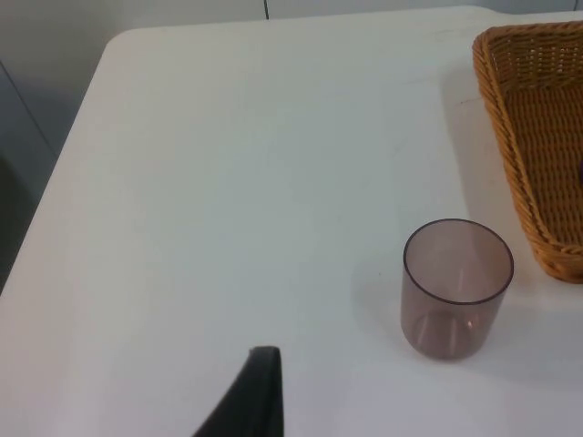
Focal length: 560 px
**Question:** Where along the depth axis is the spot at (183, 338), counting from the camera (inches)?
**Answer:** 17.6 in

**Question:** What's the depth to the spot at (166, 225) (inches)?
**Answer:** 20.8 in

**Question:** Between the spot at (371, 272) and the spot at (342, 54), which is further from where the shot was taken?
**Answer:** the spot at (342, 54)

